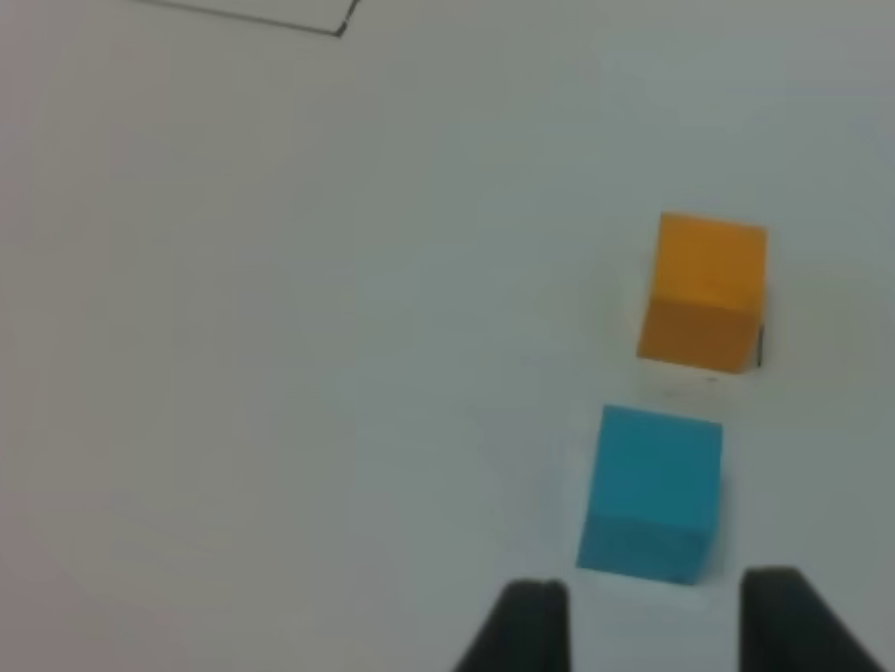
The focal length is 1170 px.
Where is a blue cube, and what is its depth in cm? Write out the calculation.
Location: (653, 492)
Edges: (642, 579), (670, 418)
Apparent size = √((670 - 642)² + (579 - 418)²) = 163 px
Physical size ≈ 5.3 cm
Depth = focal length × physical size / apparent size = 1170 × 5.3 / 163 = 38.0 cm
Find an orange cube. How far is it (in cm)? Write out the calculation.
Location: (707, 288)
Edges: (696, 368), (722, 222)
Apparent size = √((722 - 696)² + (368 - 222)²) = 148 px
Physical size ≈ 5.4 cm
Depth = focal length × physical size / apparent size = 1170 × 5.4 / 148 = 42.7 cm
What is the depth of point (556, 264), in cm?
45.7
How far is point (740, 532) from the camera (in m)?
0.40
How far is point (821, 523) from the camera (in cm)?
40.2
